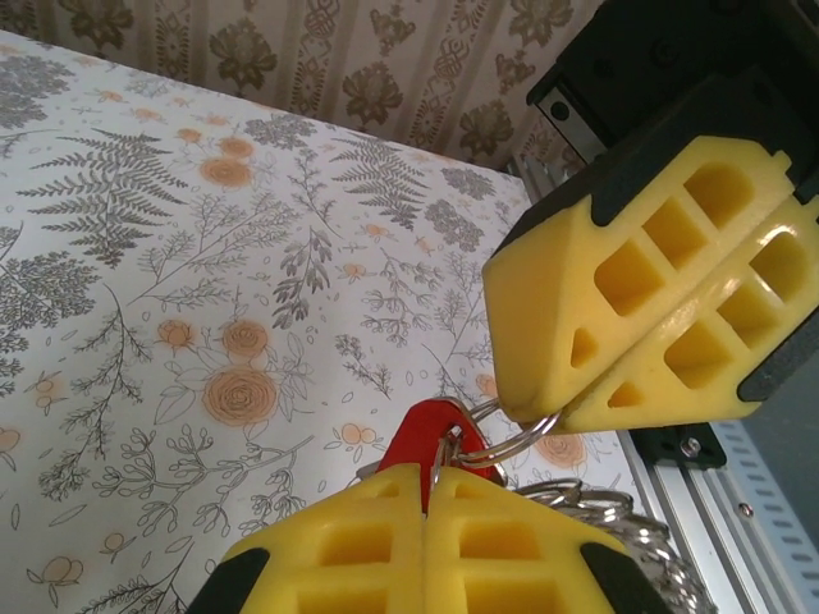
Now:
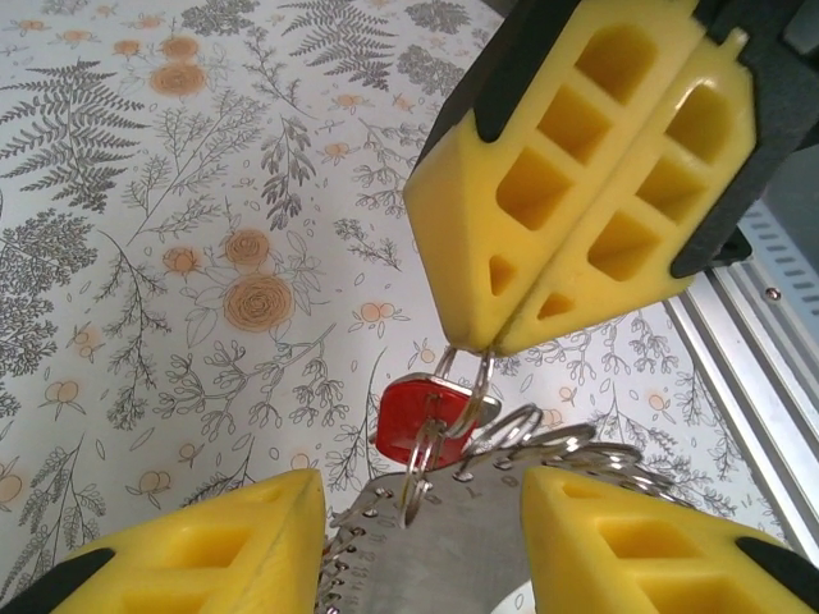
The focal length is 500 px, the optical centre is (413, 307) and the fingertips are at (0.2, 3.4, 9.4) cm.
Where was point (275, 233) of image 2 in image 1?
[276, 331]
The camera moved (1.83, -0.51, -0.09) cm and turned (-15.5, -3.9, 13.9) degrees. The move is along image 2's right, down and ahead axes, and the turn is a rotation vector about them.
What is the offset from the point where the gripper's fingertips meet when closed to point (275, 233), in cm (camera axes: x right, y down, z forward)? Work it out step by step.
In image 1: (276, 331)
Lens distortion: small
Without the rotation = (276, 331) rotated by (15.5, 3.9, -13.9) degrees = (303, 224)
Disparity in x = 303 - 275 = 28 px
Pixels from centre = 303 - 413 = -110 px
Depth = (focal length * move right - pixels from centre * move ahead) / disparity = (500 * 1.83 - (-110) * (-0.09)) / 28 = (915 - 9.9) / 28 = 905.1 / 28 = 32.3 cm
Right of the camera = (x - centre x) * depth / focal length = (275 - 413) * 32.3 / 500 = -8.9 cm
Down from the camera = (y - centre y) * depth / focal length = (233 - 307) * 32.3 / 500 = -4.8 cm
From the fingertips = (right, down, depth) - fingertips = (-8.9, -4.8, 32.3) - (0.2, 3.4, 9.4) = (-9.1, -8.2, 22.9) cm
If I closed now, would that point be between the fingertips? no
